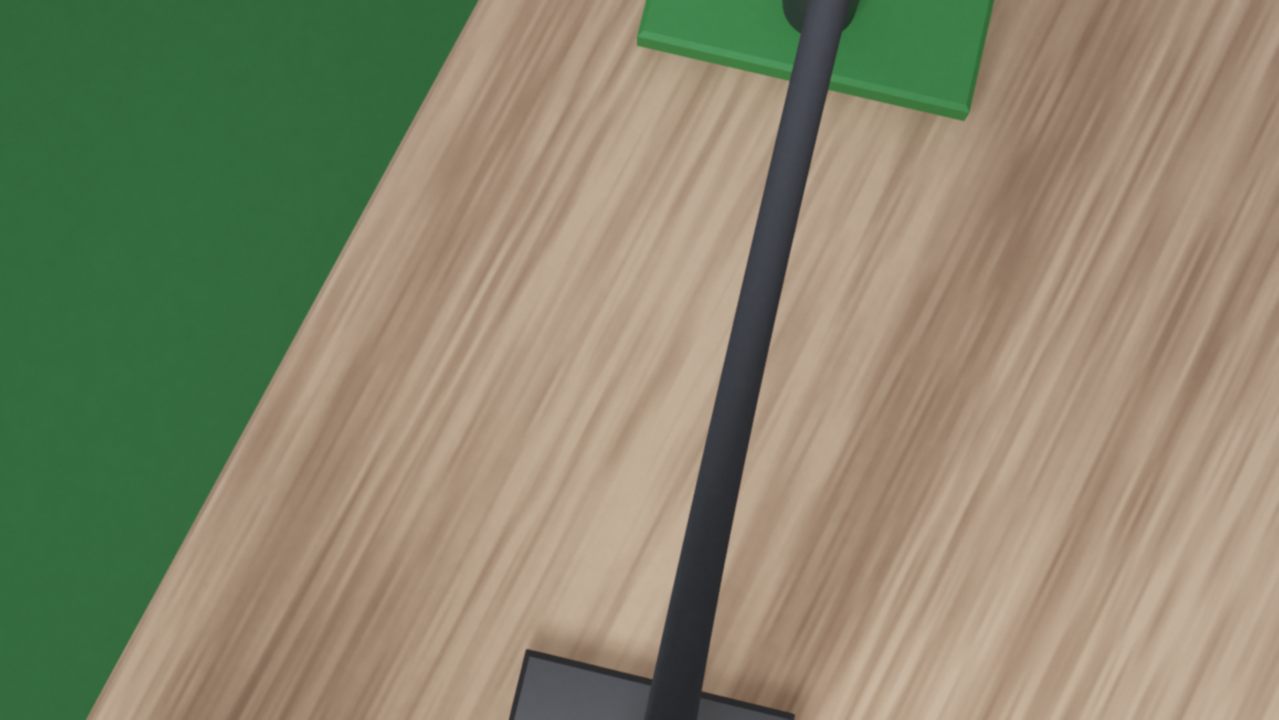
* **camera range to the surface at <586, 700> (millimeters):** 629
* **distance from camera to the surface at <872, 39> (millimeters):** 661
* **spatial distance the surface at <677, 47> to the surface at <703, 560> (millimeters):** 294
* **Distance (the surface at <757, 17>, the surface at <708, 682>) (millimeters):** 234
